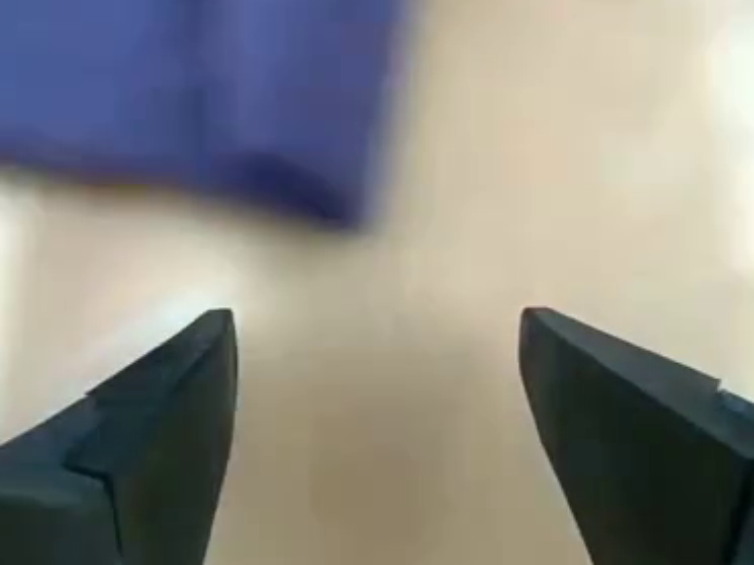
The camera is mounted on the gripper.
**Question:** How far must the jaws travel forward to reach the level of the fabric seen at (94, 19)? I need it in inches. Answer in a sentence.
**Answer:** Moving straight along its axis, the tool tip reaches the level of the fabric seen at (94, 19) after 1.6 in.

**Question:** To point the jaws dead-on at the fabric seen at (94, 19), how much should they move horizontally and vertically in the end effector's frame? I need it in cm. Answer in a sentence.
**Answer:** To line the gripper up with the fabric seen at (94, 19) in its own frame, it should move 5.4 cm to the left and 5.1 cm up.

